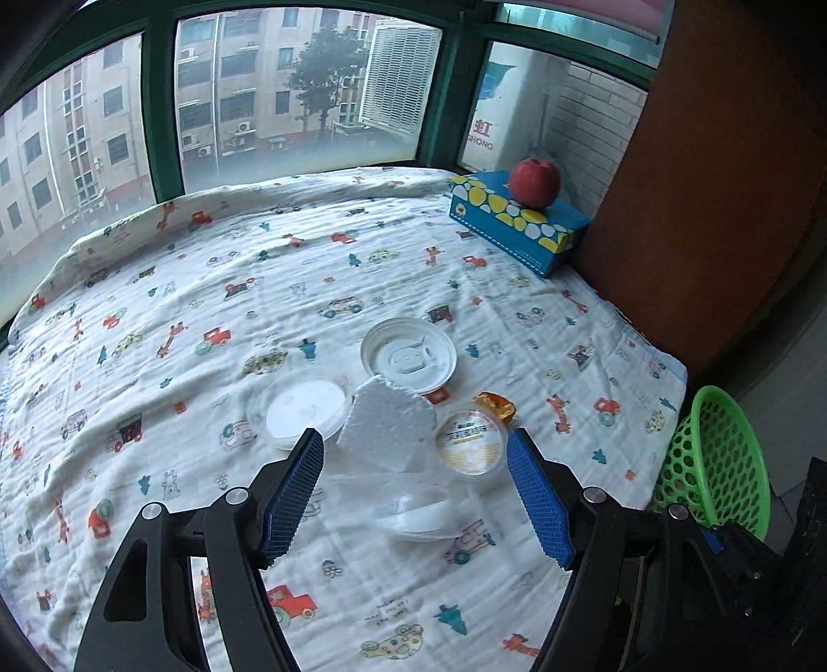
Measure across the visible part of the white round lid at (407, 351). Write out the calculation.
Real span: about 9.8 cm
Endpoints: (366, 333), (454, 372)
Apparent span = sqrt((454 - 366)^2 + (372 - 333)^2) = 96 px
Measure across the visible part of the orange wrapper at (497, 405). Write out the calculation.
Real span: about 3.8 cm
Endpoints: (479, 393), (514, 417)
Apparent span = sqrt((514 - 479)^2 + (417 - 393)^2) = 42 px
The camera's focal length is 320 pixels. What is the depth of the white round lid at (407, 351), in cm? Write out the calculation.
Distance = focal length * real span / apparent span = 320 * 9.8 / 96 = 32.7 cm
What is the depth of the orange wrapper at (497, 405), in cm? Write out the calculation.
Distance = focal length * real span / apparent span = 320 * 3.8 / 42 = 29.0 cm
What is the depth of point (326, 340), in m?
0.333
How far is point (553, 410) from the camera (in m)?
0.317
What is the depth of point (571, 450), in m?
0.285
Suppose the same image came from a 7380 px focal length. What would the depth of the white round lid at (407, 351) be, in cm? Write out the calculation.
Distance = focal length * real span / apparent span = 7380 * 9.8 / 96 = 753.4 cm
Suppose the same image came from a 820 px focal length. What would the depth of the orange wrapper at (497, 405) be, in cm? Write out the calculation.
Distance = focal length * real span / apparent span = 820 * 3.8 / 42 = 74.2 cm
